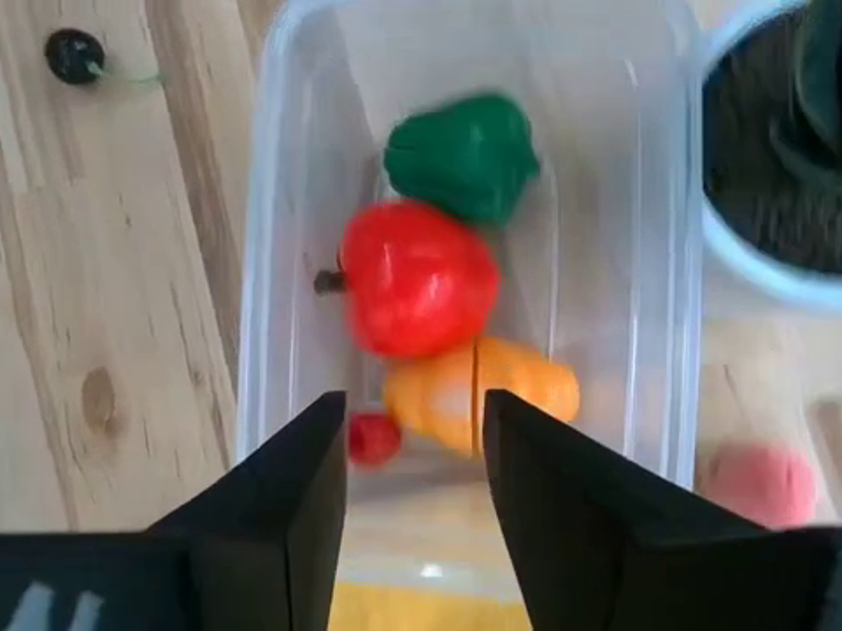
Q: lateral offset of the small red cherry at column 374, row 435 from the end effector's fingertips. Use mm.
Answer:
left 9
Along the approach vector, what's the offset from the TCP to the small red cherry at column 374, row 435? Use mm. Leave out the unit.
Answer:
93
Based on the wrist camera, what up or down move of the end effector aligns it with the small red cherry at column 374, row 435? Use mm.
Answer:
down 64
